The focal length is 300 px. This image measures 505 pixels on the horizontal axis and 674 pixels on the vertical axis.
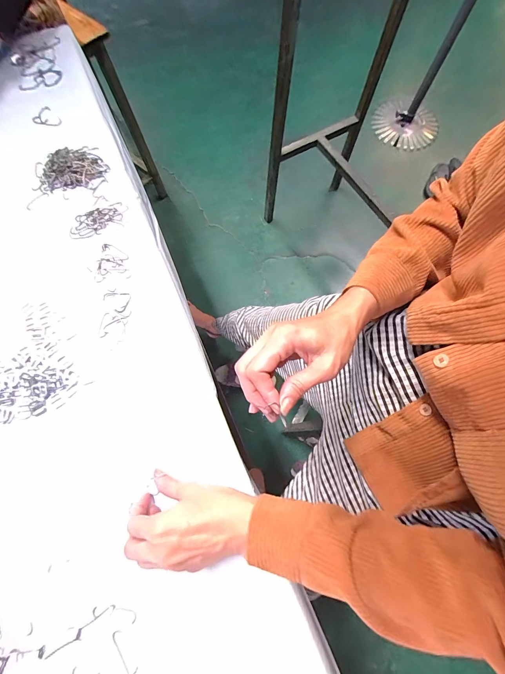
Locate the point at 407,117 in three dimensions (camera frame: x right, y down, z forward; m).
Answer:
(0.485, -0.690, 0.953)

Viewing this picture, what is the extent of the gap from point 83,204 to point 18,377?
25.6cm

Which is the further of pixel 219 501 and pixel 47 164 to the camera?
pixel 47 164

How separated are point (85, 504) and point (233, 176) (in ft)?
4.929

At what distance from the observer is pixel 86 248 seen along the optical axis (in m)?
0.426

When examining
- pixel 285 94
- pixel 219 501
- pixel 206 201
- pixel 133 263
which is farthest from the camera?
pixel 206 201

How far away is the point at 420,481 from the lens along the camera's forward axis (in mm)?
327

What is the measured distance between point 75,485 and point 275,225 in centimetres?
130.6

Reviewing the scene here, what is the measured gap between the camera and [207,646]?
29.4 centimetres

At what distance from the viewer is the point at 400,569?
0.745 feet

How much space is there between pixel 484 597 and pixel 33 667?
39.8 centimetres

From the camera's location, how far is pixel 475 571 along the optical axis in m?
0.215

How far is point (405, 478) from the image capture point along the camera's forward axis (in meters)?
0.340

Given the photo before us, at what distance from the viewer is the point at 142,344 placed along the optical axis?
38.5cm

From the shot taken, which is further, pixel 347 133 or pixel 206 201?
pixel 206 201

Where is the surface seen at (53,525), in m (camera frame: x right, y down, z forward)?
(-0.211, 0.200, 0.322)

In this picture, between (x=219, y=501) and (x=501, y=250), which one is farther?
(x=219, y=501)

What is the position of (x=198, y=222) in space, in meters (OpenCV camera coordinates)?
(-0.256, -0.540, 1.430)

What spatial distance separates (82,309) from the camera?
398 mm

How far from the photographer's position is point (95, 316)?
39.5 centimetres

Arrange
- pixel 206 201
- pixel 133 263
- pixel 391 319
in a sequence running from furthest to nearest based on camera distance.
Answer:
pixel 206 201, pixel 133 263, pixel 391 319

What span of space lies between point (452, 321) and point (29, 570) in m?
0.467

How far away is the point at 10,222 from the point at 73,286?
14.7cm
